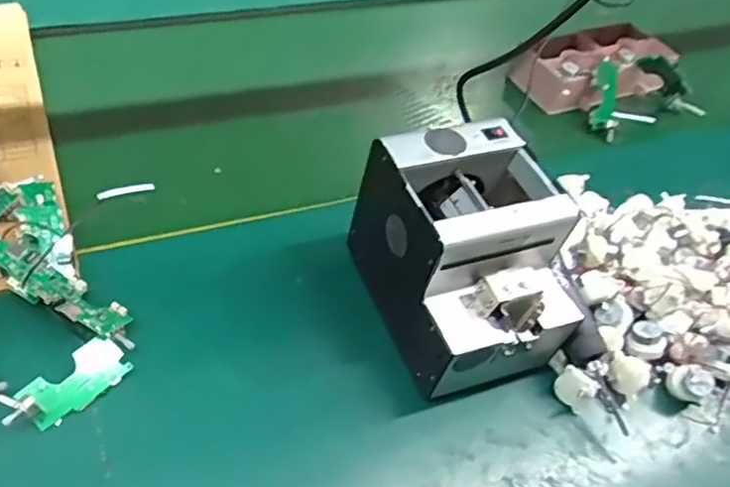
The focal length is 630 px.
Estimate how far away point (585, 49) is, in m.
0.810
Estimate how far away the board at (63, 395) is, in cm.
50.2
